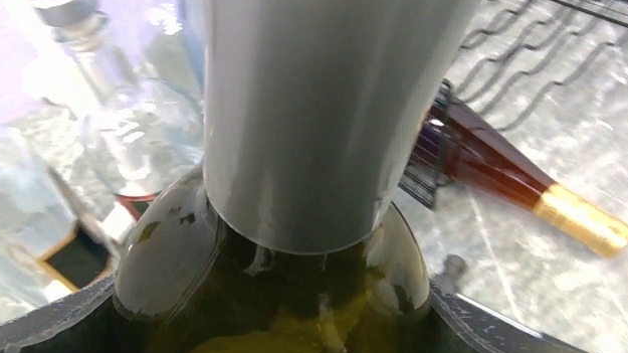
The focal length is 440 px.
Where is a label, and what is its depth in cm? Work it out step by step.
Position in the image: (76, 260)
Endpoints: (58, 280), (99, 241)
Size in pixels = √((99 - 58)² + (280 - 241)²) = 57 px
Physical size ≈ 3.5 cm
Depth = focal length × physical size / size in pixels = 440 × 3.5 / 57 = 27.0 cm
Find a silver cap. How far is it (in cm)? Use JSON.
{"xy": [331, 42], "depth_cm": 5.2}
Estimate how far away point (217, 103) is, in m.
0.07
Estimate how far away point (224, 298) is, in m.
0.08
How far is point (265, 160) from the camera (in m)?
0.07
